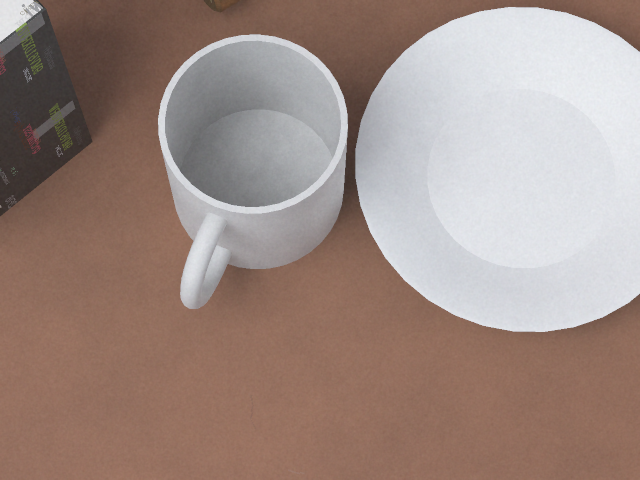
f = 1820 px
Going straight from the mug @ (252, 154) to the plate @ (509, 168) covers 12.6 centimetres.
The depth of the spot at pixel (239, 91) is 86.9 centimetres.
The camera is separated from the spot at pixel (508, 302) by 85.9 centimetres.
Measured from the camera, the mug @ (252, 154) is 89.0 centimetres away.
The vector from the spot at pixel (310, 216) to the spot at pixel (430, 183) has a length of 8.8 centimetres.
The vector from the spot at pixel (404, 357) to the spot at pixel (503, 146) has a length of 11.6 centimetres.
